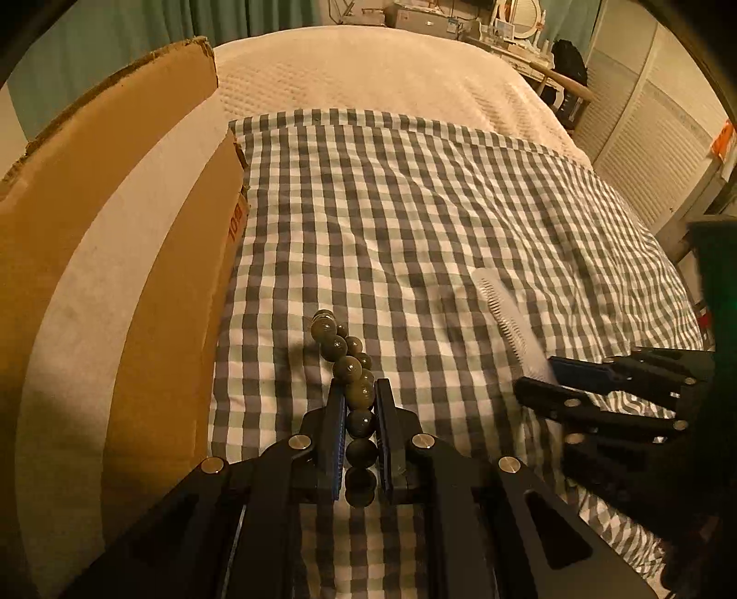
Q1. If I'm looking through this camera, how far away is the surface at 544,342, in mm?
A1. The surface at 544,342 lies at roughly 171 millimetres from the camera.

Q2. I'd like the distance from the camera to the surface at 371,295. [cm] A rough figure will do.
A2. The estimated depth of the surface at 371,295 from the camera is 18 centimetres.

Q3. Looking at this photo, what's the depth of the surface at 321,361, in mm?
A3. Seen from the camera, the surface at 321,361 lies at a depth of 156 millimetres.

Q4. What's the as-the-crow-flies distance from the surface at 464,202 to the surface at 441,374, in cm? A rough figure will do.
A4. The distance from the surface at 464,202 to the surface at 441,374 is 16 centimetres.

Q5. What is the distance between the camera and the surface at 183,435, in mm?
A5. In camera coordinates, the surface at 183,435 has a depth of 85 millimetres.

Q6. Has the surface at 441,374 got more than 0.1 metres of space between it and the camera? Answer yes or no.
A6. yes

